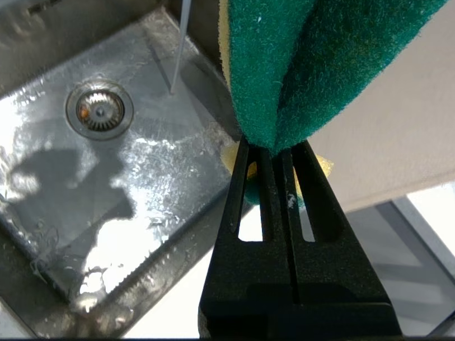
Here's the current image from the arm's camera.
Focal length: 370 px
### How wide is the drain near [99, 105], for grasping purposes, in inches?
4

